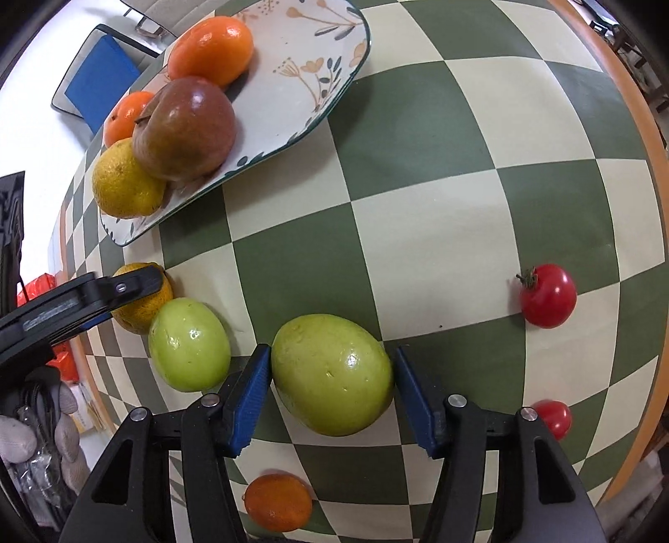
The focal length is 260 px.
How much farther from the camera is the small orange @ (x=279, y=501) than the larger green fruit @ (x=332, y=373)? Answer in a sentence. The depth offset of the small orange @ (x=279, y=501) relative to the larger green fruit @ (x=332, y=373) is 0.043m.
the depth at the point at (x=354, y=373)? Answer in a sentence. The image puts the point at (x=354, y=373) at a depth of 0.092m.
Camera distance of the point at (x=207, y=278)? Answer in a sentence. The point at (x=207, y=278) sits 0.168m from the camera.
